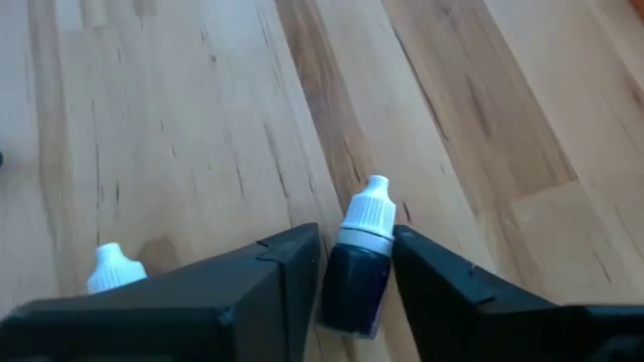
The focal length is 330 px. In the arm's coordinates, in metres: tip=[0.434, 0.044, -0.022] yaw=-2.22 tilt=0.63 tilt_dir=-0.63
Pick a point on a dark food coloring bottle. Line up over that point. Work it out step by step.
Dark food coloring bottle: pixel (359, 255)
Going straight down, the gripper lands at: (359, 238)
Gap right in the image ~ -0.003 m
Gap up in the image ~ -0.007 m
Image right, in the arm's axes = (cos(yaw), sin(yaw)) = (cos(-2.22), sin(-2.22)) = (-0.605, -0.797)
Image up, in the arm's axes = (-sin(yaw), cos(yaw)) = (0.797, -0.605)
Move = gap right * image right + gap up * image up = -0.003 * (-0.605, -0.797) + (-0.007) * (0.797, -0.605) = (-0.004, 0.007) m
Target = tip + move = (0.434, 0.044) + (-0.004, 0.007) = (0.430, 0.051) m
Distance to move = sqrt((-0.004)**2 + 0.007**2) = 0.008 m
Already lined up (within 0.02 m)? 0.008 < 0.02, so yes
